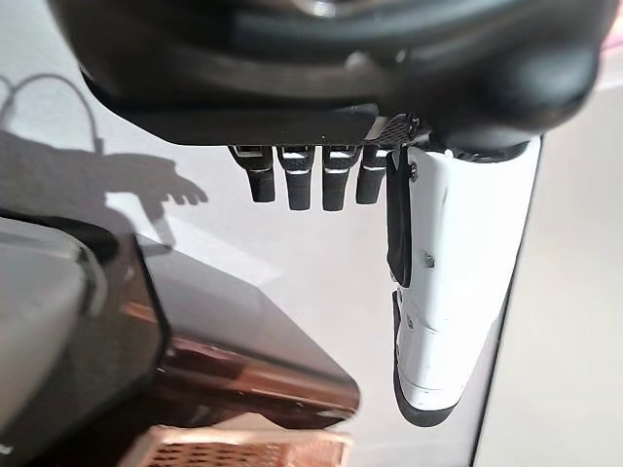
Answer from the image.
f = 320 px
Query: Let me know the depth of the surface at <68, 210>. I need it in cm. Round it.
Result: About 47 centimeters.
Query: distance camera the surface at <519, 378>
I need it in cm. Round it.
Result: 169 centimeters or so.
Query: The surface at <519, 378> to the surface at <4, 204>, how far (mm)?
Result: roughly 2126 millimeters
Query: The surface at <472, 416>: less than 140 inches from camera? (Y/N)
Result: Y
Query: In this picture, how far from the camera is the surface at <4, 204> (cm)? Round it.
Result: 42 centimeters.
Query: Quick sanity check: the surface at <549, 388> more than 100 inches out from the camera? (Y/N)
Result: N
